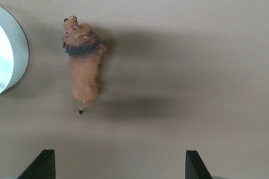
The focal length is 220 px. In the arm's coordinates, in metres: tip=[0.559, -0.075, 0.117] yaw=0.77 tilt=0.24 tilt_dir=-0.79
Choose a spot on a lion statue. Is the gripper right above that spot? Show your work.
Lion statue: at (84, 63)
Going straight down, the gripper lands at: (126, 88)
Gap right in the image ~ -0.038 m
Gap up in the image ~ 0.050 m
Image right, in the arm's axes = (cos(yaw), sin(yaw)) = (cos(0.77), sin(0.77)) = (0.718, 0.696)
Image up, in the arm's axes = (-sin(yaw), cos(yaw)) = (-0.696, 0.718)
Move = gap right * image right + gap up * image up = -0.038 * (0.718, 0.696) + 0.050 * (-0.696, 0.718) = (-0.062, 0.009) m
Target = tip + move = (0.559, -0.075) + (-0.062, 0.009) = (0.497, -0.066) m
Distance to move = sqrt((-0.062)**2 + 0.009**2) = 0.063 m
Lined up (within 0.02 m)? 0.063 >= 0.02, so no
